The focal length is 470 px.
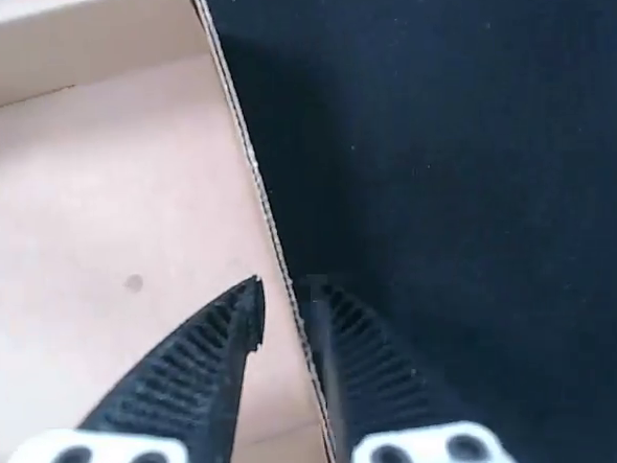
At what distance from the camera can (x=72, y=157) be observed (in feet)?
0.574

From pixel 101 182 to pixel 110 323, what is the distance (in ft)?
0.175

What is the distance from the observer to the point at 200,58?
0.174m

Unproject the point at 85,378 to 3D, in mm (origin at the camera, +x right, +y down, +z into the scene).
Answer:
(-85, 56, 182)

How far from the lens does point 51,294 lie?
17.8cm

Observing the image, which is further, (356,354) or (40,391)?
(40,391)

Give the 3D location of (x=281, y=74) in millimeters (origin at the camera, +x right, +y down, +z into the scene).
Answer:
(-9, -55, 167)

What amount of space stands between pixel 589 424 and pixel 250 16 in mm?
196

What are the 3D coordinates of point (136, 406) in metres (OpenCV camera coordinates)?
(-0.032, 0.033, 0.090)

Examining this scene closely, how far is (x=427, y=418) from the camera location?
0.287 feet

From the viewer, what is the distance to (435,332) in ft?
0.581

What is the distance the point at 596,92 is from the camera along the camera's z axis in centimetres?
17.1

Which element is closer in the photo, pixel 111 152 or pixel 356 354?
pixel 356 354

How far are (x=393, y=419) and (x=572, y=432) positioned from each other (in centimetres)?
13.8

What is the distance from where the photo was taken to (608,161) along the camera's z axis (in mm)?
173

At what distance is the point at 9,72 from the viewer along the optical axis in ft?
0.505

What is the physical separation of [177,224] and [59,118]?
0.057m

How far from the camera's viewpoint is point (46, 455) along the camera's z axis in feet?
0.248

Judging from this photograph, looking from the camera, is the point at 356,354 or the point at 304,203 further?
the point at 304,203

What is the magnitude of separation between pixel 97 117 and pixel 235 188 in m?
0.056

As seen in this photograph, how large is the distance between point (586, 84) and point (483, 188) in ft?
0.170
